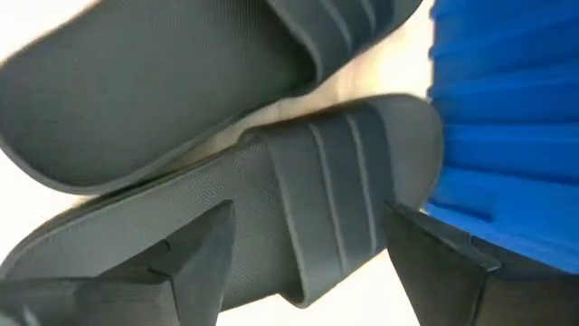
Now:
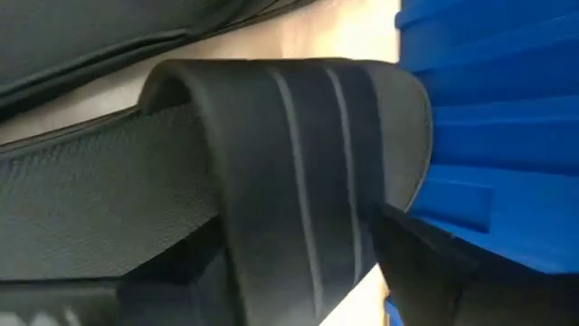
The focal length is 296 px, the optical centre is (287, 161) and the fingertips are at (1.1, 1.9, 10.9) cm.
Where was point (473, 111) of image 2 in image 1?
[483, 130]
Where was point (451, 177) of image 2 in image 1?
[468, 179]
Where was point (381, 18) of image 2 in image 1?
[418, 50]
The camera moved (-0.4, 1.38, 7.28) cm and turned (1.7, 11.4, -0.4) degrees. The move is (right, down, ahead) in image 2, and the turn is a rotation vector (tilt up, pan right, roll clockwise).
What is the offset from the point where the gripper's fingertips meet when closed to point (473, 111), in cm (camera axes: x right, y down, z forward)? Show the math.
Same point in image 1: (483, 130)
Lens distortion: small
Without the rotation = (483, 130) rotated by (-1.7, -11.4, 0.4) degrees = (407, 143)
Disparity in x = 407 - 473 = -66 px
Pixels from centre = 407 - 287 = 120 px
Depth = (focal length * move right - pixels from centre * move ahead) / disparity = (296 * (-0.4) - 120 * 7.28) / (-66) = (-118.4 - 873.6) / (-66) = -992 / (-66) = 15.0 cm
Right of the camera = (x - centre x) * depth / focal length = (473 - 287) * 15.0 / 296 = 9.4 cm
Down from the camera = (y - centre y) * depth / focal length = (111 - 161) * 15.0 / 296 = -2.5 cm
From the fingertips = (right, down, depth) - fingertips = (9.4, -2.5, 15.0) - (1.1, 1.9, 10.9) = (8.3, -4.4, 4.1) cm
Between the fingers? no
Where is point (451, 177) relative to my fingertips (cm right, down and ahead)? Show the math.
Same point in image 1: (468, 179)
Lens distortion: small
Without the rotation = (468, 179) rotated by (-1.7, -11.4, 0.4) degrees = (395, 187)
Disparity in x = 395 - 451 = -56 px
Pixels from centre = 395 - 287 = 108 px
Depth = (focal length * move right - pixels from centre * move ahead) / disparity = (296 * (-0.4) - 108 * 7.28) / (-56) = (-118.4 - 786.24) / (-56) = -904.64 / (-56) = 16.2 cm
Right of the camera = (x - centre x) * depth / focal length = (451 - 287) * 16.2 / 296 = 9.0 cm
Down from the camera = (y - centre y) * depth / focal length = (177 - 161) * 16.2 / 296 = 0.9 cm
From the fingertips = (right, down, depth) - fingertips = (9.0, 0.9, 16.2) - (1.1, 1.9, 10.9) = (7.9, -1.0, 5.3) cm
Between the fingers? no
